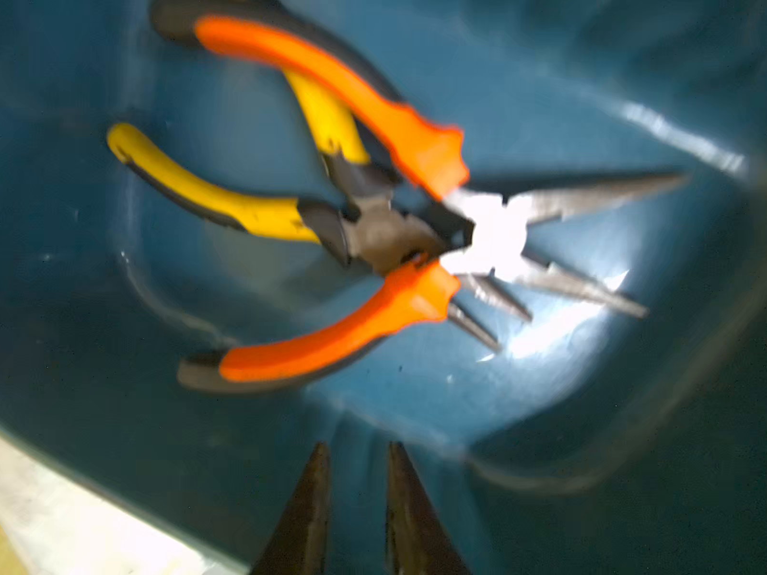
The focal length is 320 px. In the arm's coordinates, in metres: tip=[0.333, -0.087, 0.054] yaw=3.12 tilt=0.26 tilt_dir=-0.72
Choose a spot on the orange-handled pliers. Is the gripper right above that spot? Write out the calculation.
Orange-handled pliers: at (250, 30)
Spot straight below the gripper: (374, 370)
Gap right in the picture ≈ -0.029 m
Gap up in the picture ≈ 0.109 m
Picture right, in the arm's axes = (cos(yaw), sin(yaw)) = (cos(3.12), sin(3.12)) = (-1.000, 0.022)
Picture up, in the arm's axes = (-sin(yaw), cos(yaw)) = (-0.022, -1.000)
Move = gap right * picture right + gap up * picture up = -0.029 * (-1.000, 0.022) + 0.109 * (-0.022, -1.000) = (0.027, -0.110) m
New position = tip + move = (0.333, -0.087) + (0.027, -0.110) = (0.360, -0.197) m
Length of the move = sqrt(0.027^2 + (-0.110)^2) = 0.113 m
Lined up (within 0.02 m)? 0.113 >= 0.02, so no
